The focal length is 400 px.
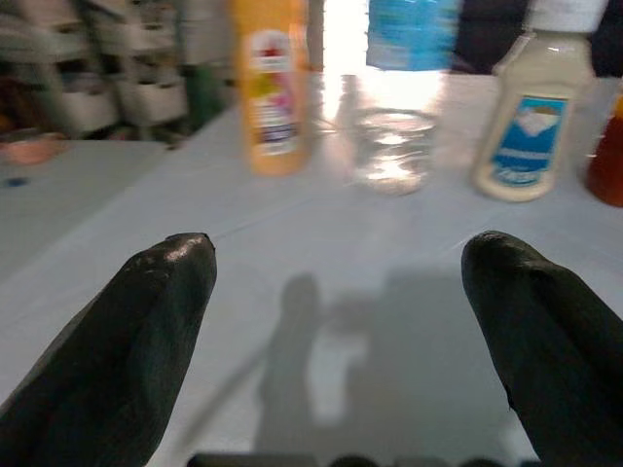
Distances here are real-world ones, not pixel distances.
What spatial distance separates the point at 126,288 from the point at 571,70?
289 millimetres

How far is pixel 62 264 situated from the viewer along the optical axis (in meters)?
0.247

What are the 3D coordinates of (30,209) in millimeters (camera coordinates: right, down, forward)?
(-592, -48, 824)

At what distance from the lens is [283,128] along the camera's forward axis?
33.0 centimetres

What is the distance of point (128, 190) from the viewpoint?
0.337 metres

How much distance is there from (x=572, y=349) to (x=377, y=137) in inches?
9.62

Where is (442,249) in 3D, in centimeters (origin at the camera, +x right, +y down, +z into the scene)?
(8.2, 1.1, 25.2)

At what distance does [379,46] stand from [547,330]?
0.745 feet

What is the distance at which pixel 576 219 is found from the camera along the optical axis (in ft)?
0.914

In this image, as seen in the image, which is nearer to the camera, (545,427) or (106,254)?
(545,427)

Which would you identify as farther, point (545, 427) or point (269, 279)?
point (269, 279)

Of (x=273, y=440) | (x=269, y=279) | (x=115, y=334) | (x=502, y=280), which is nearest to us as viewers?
(x=115, y=334)

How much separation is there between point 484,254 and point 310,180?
26.5cm

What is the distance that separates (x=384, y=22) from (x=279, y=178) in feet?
0.504

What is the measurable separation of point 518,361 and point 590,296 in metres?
0.019

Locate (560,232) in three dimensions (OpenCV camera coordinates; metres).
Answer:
(0.167, 0.000, 0.266)

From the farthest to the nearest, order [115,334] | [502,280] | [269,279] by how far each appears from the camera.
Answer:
[269,279], [502,280], [115,334]

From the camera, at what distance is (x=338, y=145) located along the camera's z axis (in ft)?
1.377

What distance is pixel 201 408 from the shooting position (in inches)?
6.49

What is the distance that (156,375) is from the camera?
68 millimetres

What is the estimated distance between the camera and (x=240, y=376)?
17.7cm

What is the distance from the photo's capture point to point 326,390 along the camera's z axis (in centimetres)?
17.0
